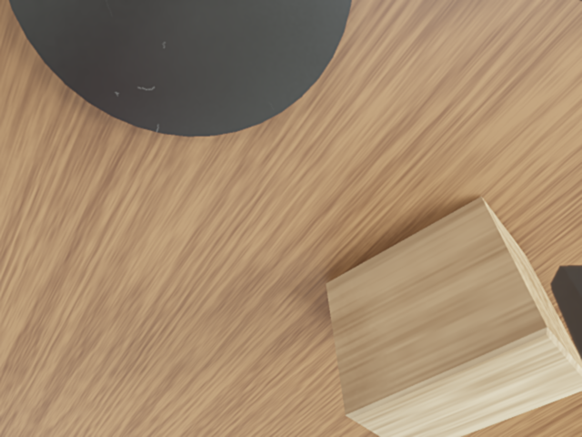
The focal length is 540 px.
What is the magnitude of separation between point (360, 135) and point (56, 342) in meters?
0.174

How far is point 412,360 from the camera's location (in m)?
0.185

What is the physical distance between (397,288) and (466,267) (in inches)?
1.11

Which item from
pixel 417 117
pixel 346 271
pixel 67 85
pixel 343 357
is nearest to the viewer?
pixel 67 85

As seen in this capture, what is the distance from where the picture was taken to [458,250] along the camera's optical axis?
19.9 centimetres

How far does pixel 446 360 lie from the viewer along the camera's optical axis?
0.581ft

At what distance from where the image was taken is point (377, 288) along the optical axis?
215 mm

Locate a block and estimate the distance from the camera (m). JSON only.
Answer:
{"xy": [448, 332], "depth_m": 0.183}

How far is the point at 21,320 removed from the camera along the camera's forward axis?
24.1cm

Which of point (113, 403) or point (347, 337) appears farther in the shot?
point (113, 403)

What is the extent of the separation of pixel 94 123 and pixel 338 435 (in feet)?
0.818

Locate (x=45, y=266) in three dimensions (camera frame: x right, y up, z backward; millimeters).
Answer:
(-100, -19, -219)

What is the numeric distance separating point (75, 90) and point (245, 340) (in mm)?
146

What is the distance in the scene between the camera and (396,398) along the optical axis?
0.599 ft

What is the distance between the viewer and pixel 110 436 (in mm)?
318

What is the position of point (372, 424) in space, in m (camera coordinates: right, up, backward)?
(0.029, -0.074, -0.194)

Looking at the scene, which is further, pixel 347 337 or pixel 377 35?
pixel 347 337

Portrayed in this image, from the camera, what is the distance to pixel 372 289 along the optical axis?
8.50 inches
